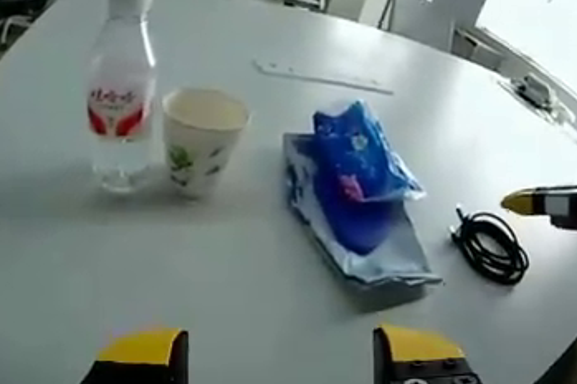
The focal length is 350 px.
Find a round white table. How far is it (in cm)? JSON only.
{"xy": [23, 282], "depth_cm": 19.3}
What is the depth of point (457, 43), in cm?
226.7
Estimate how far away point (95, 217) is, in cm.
25.8
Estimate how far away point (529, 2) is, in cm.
201.9
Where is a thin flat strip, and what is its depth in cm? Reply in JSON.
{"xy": [321, 73], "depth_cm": 63.8}
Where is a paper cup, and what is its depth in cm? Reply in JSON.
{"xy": [202, 138], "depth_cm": 26.3}
